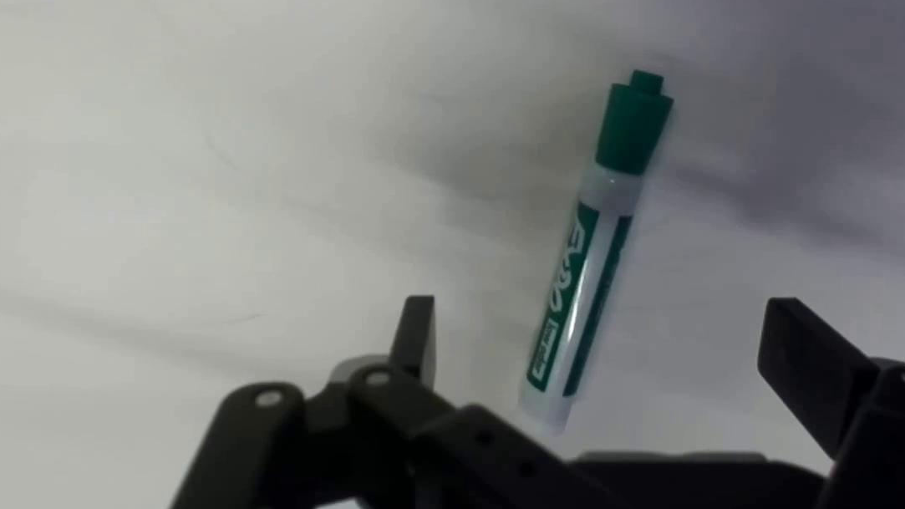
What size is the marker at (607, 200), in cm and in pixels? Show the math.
Real span ≈ 12.0 cm
Endpoints: (536, 420), (649, 74)
Span in the image = √((649 − 536)² + (420 − 74)²) = 364 px
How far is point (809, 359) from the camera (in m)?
0.136
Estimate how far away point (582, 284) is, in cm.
19.7
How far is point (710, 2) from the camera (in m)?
0.176
